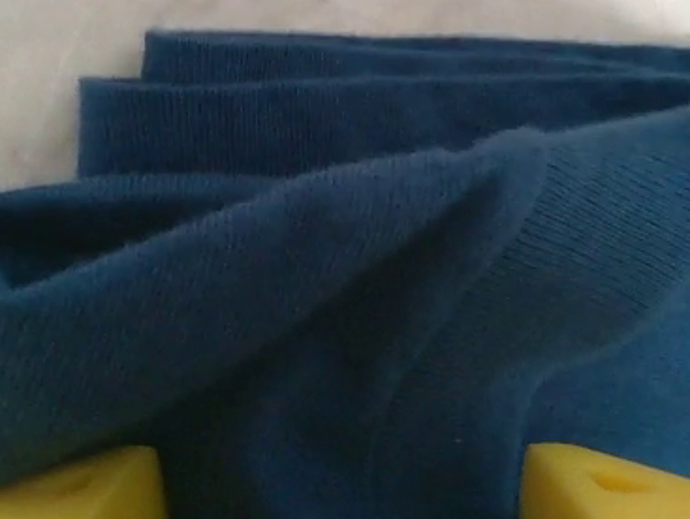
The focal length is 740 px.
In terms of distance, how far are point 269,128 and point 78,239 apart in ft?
0.090

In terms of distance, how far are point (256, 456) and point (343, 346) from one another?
0.016 meters

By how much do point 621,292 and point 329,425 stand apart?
0.038 meters

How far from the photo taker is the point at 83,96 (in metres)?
0.090

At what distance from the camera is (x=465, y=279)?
0.084 metres

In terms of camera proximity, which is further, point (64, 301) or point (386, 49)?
point (386, 49)

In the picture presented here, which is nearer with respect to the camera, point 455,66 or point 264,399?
point 264,399

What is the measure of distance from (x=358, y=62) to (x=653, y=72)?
0.163 ft

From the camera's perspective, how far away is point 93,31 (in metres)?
0.093

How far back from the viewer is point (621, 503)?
7.5 centimetres

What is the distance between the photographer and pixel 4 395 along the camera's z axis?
0.072m

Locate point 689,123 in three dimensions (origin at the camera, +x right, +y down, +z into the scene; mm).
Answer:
(42, -17, 90)

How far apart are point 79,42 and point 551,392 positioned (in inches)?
3.18

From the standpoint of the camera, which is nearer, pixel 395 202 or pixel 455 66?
pixel 395 202

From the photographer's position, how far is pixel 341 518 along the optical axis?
0.094 metres

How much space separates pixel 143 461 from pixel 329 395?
0.92 inches

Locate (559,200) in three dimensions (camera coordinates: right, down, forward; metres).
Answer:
(0.024, -0.007, 0.082)

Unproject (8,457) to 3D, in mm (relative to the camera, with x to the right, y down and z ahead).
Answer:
(-34, 20, 76)

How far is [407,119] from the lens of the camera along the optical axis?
0.103 meters

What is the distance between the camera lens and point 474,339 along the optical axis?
0.290 ft

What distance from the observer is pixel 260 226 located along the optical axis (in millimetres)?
75
